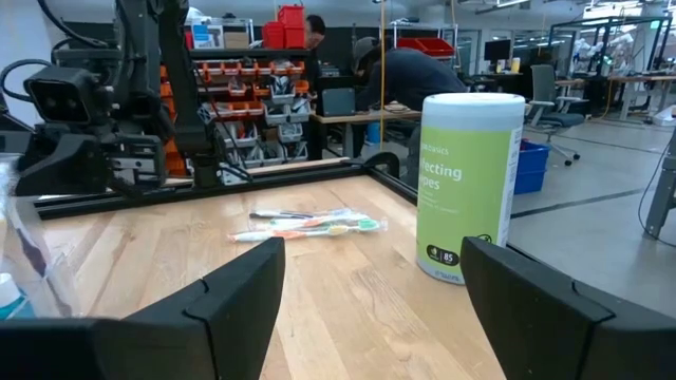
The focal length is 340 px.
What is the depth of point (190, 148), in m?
0.674
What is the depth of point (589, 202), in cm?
272.9
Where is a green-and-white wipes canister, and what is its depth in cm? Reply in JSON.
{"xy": [472, 121], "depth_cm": 33.6}
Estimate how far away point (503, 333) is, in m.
0.083
